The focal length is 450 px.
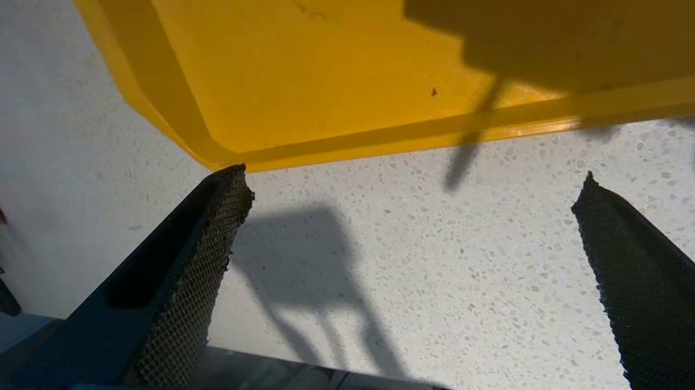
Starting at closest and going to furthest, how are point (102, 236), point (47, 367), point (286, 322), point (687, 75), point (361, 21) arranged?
1. point (47, 367)
2. point (687, 75)
3. point (361, 21)
4. point (286, 322)
5. point (102, 236)

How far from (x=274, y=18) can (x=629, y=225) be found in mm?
209

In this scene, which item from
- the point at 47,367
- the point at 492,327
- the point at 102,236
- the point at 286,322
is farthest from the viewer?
the point at 102,236

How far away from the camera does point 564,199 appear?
0.212 metres

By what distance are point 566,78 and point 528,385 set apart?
0.198 m

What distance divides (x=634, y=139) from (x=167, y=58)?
27.7cm

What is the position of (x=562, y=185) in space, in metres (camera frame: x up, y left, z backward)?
(0.005, -0.104, -0.209)

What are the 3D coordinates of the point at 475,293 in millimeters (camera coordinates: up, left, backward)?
(-61, -78, -266)

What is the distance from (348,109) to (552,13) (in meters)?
0.112

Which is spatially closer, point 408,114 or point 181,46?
point 408,114

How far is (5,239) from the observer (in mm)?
646

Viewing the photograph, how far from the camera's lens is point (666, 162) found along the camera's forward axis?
0.597 feet

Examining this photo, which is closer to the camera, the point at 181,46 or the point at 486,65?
the point at 486,65

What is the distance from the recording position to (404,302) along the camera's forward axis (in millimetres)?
299

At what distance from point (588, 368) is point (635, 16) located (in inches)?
7.58

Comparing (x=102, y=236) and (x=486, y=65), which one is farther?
(x=102, y=236)

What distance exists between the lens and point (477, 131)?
20.3 centimetres

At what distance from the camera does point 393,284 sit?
0.298 metres

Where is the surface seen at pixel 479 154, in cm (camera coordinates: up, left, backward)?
(2.0, -6.7, -22.4)

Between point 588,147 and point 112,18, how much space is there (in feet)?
0.930

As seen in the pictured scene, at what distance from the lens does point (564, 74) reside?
18.4 cm

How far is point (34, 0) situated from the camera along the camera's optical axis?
0.352 metres

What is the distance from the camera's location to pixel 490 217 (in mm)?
237
